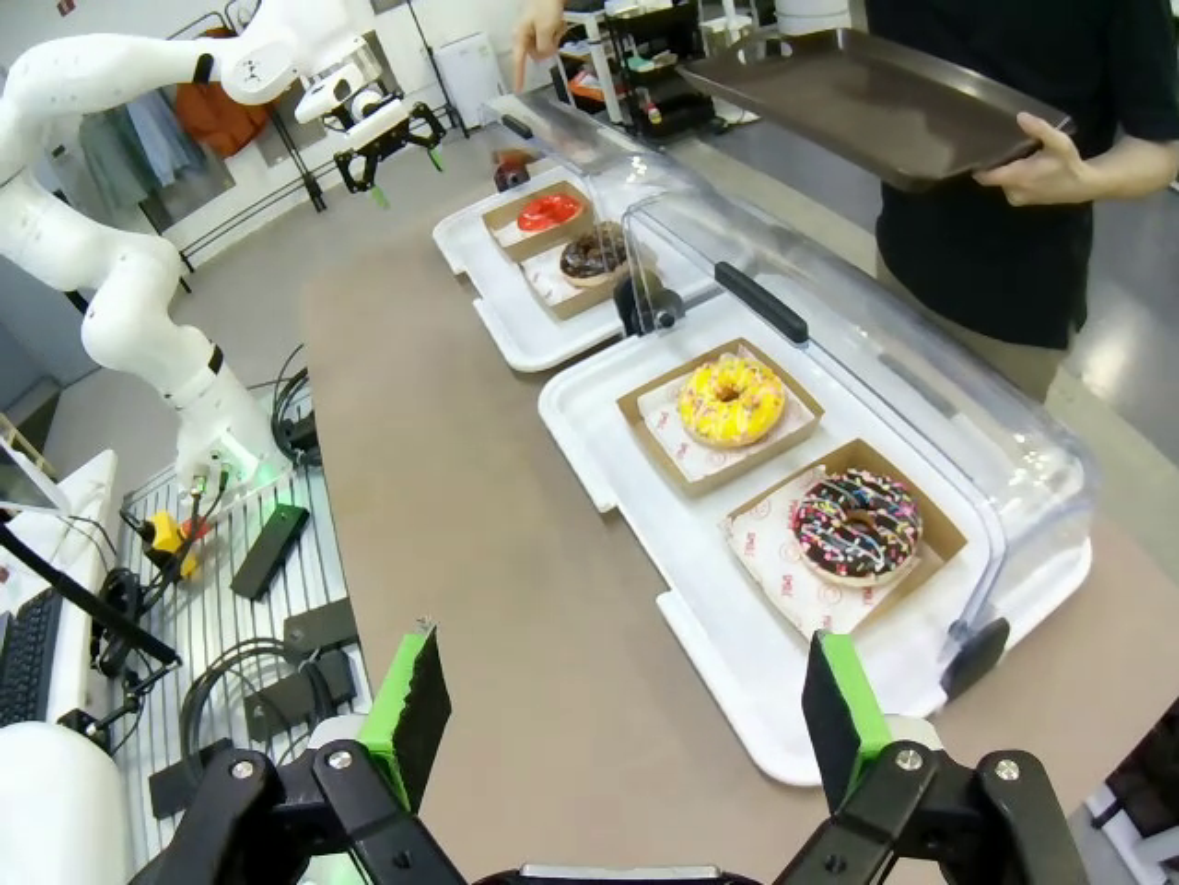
After releasing the sprinkled donut at (x=857, y=520), which way in the camera image should the wrist move to get to the chocolate donut at (x=595, y=253), right or left?
Answer: Left.
Taking max over x of the image's centre point and the sprinkled donut at (x=857, y=520), which would be picked, the centre or the object?
Answer: The object.
